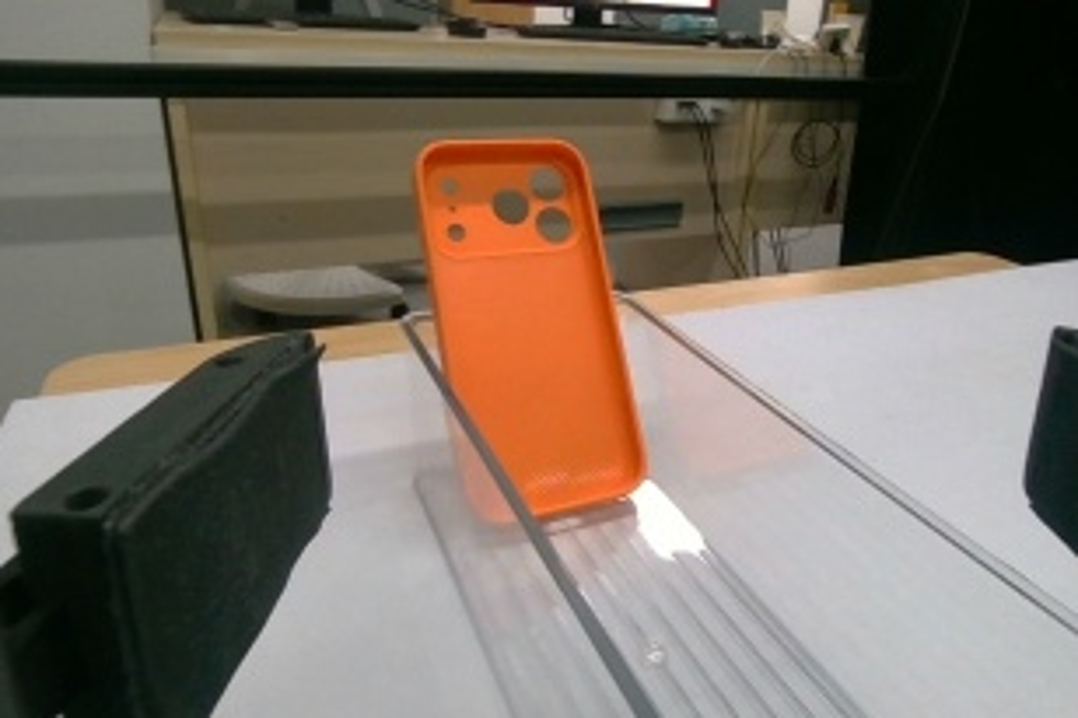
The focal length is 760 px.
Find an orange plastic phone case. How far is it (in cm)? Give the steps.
Position in the image: (505, 204)
Opposite edges: (489, 140), (564, 510)
Size in pixels = sqrt((564 - 489)^2 + (510 - 140)^2) = 378 px
Physical size: about 15.5 cm
Depth = focal length * physical size / size in pixels = 760 * 15.5 / 378 = 31.2 cm
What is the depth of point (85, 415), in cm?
35.0
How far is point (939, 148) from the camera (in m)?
1.548
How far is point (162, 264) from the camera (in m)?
1.305
